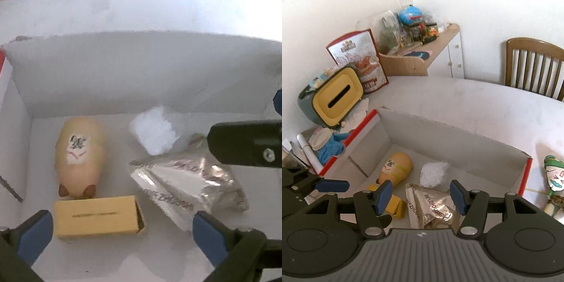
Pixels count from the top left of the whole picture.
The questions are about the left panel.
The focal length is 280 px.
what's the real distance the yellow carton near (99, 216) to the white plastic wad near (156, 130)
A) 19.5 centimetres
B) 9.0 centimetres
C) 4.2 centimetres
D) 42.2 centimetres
B
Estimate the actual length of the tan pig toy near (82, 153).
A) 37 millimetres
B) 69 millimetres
B
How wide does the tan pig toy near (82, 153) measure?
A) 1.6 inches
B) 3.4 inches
A
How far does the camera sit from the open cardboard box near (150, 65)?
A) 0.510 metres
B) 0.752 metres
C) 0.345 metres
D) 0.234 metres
D
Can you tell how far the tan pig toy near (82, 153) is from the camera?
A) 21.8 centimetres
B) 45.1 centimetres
A
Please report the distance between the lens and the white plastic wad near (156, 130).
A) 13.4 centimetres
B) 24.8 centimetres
B
